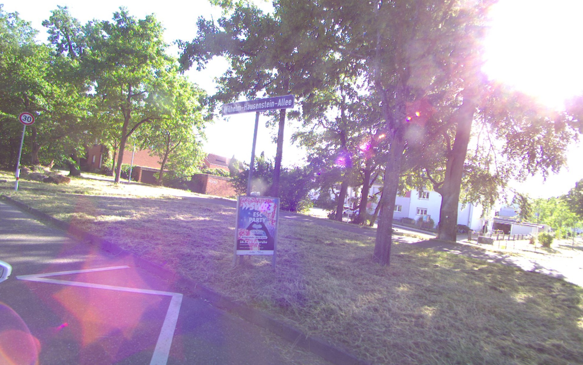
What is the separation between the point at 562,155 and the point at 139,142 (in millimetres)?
37995

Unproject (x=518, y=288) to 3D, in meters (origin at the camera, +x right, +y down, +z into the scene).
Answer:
(4.78, 2.00, 6.35)

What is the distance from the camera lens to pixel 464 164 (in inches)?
593

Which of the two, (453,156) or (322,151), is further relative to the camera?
(322,151)

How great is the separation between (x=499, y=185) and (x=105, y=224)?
67.9 ft

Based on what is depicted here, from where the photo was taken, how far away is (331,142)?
27.3 meters

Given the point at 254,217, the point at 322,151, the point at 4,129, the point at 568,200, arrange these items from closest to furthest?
the point at 254,217 → the point at 4,129 → the point at 322,151 → the point at 568,200

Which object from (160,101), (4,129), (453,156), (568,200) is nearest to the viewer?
(453,156)

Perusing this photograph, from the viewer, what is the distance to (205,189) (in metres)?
32.6

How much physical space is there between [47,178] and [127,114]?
7.01m

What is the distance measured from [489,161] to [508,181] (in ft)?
5.16

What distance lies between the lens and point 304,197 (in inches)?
1111

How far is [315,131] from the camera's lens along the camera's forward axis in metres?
24.4

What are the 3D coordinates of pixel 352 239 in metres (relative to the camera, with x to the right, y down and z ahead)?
(2.02, 1.58, 10.20)

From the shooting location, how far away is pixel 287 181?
2496cm

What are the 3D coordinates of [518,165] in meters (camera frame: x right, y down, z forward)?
(13.78, -1.49, 18.28)

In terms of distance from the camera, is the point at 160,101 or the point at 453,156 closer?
the point at 453,156

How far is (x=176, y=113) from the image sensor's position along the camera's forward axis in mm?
18738

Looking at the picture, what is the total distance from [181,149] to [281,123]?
78.7ft

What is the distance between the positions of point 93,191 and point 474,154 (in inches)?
891

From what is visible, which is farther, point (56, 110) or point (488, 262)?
point (56, 110)

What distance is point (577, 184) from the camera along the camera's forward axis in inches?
2223

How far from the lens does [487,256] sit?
11.5 m
